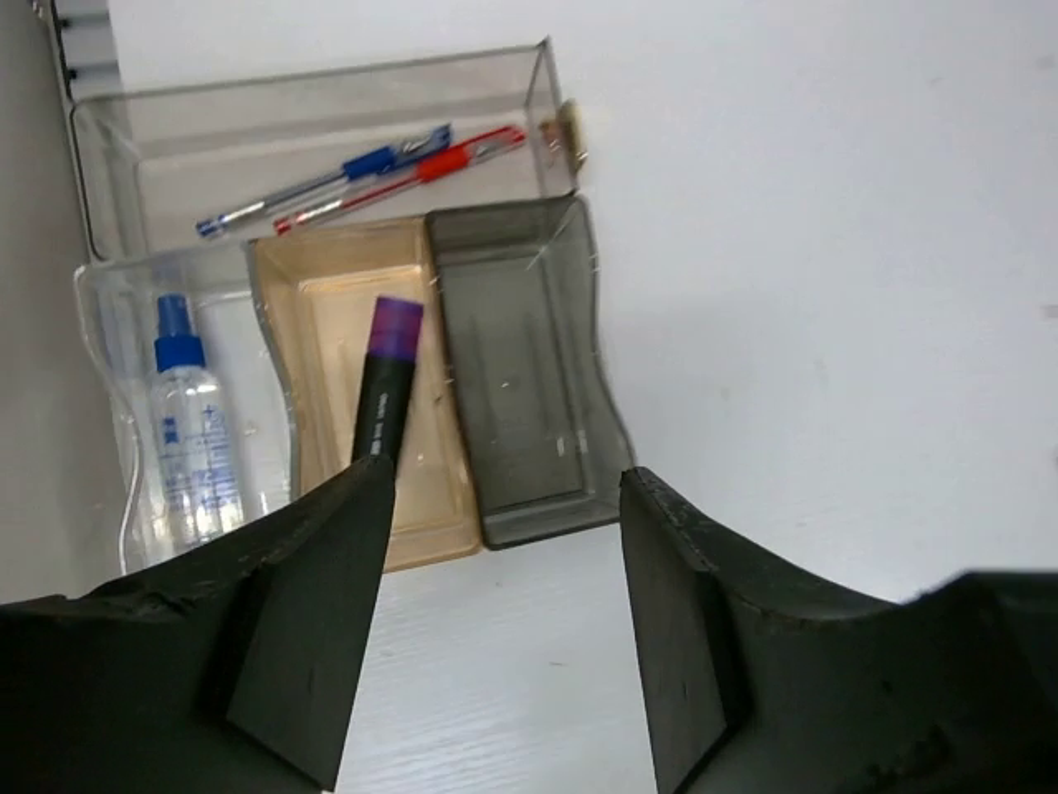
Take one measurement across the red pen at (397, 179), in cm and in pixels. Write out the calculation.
Real span ~ 14.8 cm
Endpoints: (275, 226), (523, 132)
Apparent span = sqrt((523 - 275)**2 + (226 - 132)**2) = 265 px
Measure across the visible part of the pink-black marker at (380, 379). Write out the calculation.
Real span ~ 2.6 cm
Endpoints: (362, 377), (411, 385)
Apparent span = sqrt((411 - 362)**2 + (385 - 377)**2) = 50 px
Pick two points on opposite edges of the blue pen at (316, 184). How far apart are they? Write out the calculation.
Real span ~ 14.7 cm
Endpoints: (196, 229), (451, 135)
Apparent span = sqrt((451 - 196)**2 + (229 - 135)**2) = 272 px
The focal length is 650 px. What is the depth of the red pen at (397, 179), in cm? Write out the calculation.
Depth = focal length * real span / apparent span = 650 * 14.8 / 265 = 36.3 cm
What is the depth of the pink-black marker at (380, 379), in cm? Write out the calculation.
Depth = focal length * real span / apparent span = 650 * 2.6 / 50 = 33.8 cm
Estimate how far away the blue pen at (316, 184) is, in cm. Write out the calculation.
Depth = focal length * real span / apparent span = 650 * 14.7 / 272 = 35.1 cm
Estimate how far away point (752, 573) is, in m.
0.082
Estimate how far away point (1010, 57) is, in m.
0.424
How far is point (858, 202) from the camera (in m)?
0.404
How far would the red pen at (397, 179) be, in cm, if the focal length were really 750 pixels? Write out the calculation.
Depth = focal length * real span / apparent span = 750 * 14.8 / 265 = 41.9 cm
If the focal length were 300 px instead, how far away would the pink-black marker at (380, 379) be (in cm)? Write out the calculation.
Depth = focal length * real span / apparent span = 300 * 2.6 / 50 = 15.6 cm
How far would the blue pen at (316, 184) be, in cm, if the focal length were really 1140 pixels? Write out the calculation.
Depth = focal length * real span / apparent span = 1140 * 14.7 / 272 = 61.6 cm
